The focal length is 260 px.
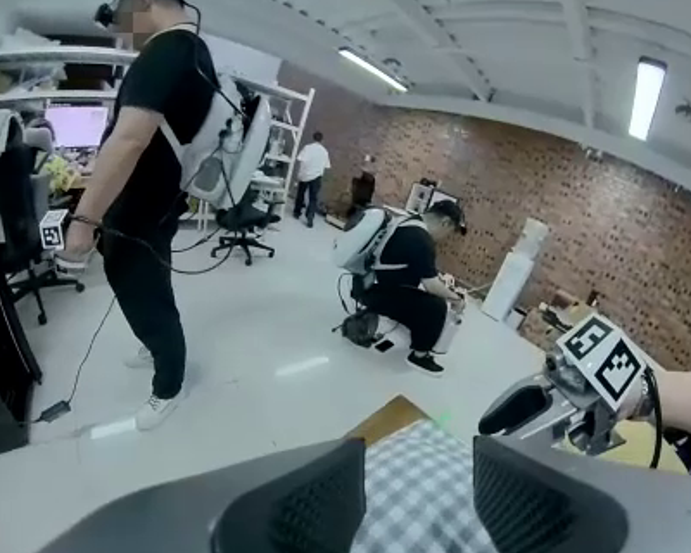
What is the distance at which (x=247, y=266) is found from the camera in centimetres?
250.2

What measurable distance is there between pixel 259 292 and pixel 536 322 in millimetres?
2826

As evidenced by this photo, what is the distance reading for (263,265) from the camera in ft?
8.581

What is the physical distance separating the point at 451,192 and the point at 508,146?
107.4cm

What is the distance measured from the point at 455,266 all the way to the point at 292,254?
226.2 centimetres

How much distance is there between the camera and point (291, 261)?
285.8cm

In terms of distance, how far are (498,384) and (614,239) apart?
2315 millimetres

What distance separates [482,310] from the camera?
2.879 meters

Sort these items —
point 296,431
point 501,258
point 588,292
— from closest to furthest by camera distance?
point 296,431
point 588,292
point 501,258

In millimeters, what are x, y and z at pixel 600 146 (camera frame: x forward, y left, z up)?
(2110, -2947, 1783)

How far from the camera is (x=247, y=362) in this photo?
1446 millimetres

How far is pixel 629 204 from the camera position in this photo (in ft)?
6.110

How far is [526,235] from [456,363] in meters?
1.865

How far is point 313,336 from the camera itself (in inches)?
71.21

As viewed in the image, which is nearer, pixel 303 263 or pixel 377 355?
pixel 377 355

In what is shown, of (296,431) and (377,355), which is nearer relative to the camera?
(296,431)

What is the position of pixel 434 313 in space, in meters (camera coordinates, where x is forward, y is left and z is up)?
(1.566, -0.554, -0.230)

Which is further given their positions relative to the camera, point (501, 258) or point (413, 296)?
point (501, 258)

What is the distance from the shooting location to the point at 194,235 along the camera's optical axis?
281.6cm

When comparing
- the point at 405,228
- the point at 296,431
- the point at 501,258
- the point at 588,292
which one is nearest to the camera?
the point at 296,431

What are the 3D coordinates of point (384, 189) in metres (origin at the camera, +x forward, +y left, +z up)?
(4.683, -0.655, 1.592)

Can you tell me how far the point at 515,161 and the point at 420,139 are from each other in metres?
1.713

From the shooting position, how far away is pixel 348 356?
168.8cm
